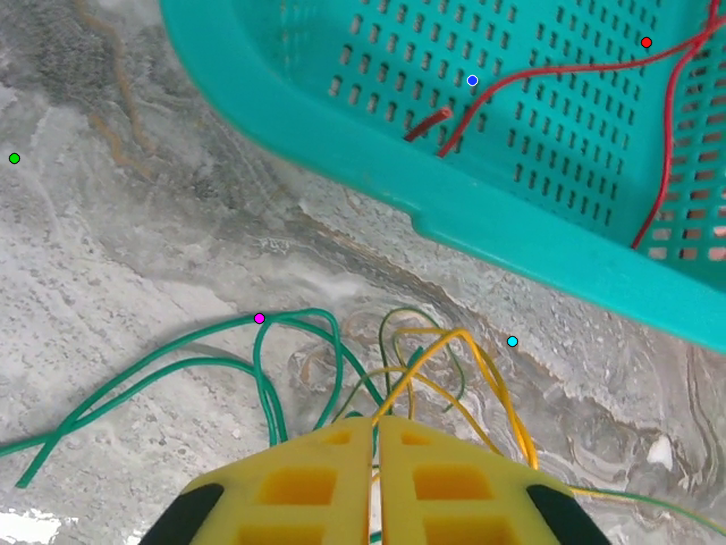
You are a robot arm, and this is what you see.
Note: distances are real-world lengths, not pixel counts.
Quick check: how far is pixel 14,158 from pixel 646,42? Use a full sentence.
The estimated distance from pixel 646,42 to pixel 14,158 is 31.7 cm.
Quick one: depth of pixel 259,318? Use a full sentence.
The range from the camera to pixel 259,318 is 18.0 cm.
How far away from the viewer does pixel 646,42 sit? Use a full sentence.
The distance from the camera to pixel 646,42 is 25.5 cm.
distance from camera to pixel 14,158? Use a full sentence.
In this image, the depth of pixel 14,158 is roughly 15.4 cm.
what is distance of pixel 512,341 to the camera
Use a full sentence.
From the lens, pixel 512,341 is about 22.3 cm away.
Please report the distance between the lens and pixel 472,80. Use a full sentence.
Looking through the camera, pixel 472,80 is about 21.5 cm away.
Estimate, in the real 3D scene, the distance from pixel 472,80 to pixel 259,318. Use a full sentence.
Pixel 472,80 and pixel 259,318 are 15.1 cm apart.
